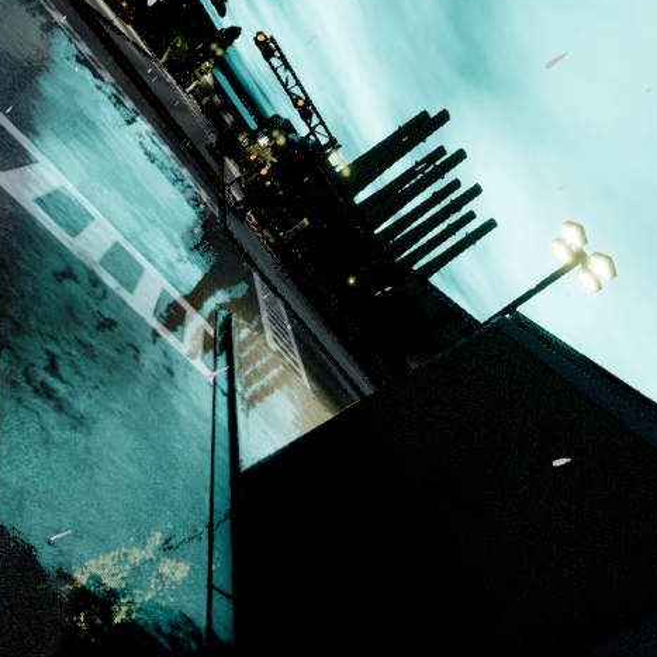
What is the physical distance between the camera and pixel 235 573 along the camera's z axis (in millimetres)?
5894

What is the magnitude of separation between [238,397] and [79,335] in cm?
375

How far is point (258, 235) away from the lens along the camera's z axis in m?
37.6

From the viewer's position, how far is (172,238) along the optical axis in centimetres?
1498

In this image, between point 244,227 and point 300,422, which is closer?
point 300,422

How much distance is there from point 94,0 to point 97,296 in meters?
50.8

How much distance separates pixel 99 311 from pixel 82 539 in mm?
4315

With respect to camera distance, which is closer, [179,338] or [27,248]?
[27,248]

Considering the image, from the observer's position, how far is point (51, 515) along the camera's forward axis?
14.2 ft

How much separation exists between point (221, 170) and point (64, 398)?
5018cm

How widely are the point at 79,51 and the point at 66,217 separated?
18.0 metres

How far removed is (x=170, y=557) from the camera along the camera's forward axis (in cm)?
526

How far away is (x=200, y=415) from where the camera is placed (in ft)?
27.5

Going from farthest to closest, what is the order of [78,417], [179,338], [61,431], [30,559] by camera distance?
[179,338] → [78,417] → [61,431] → [30,559]

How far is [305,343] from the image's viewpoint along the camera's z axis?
25137 millimetres

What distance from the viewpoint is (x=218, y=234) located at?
23.4 metres

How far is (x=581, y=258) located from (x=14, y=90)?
15.6 metres

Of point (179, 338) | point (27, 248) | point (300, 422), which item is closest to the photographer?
point (27, 248)

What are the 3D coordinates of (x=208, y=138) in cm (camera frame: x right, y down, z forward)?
(-1829, -2877, 7258)

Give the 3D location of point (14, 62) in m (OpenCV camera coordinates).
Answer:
(-8.17, -6.86, 12.73)

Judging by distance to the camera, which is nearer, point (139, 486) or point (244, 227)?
point (139, 486)

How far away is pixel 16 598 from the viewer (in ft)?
11.6

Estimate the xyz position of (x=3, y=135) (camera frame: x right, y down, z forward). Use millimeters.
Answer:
(-6137, -3593, 9128)
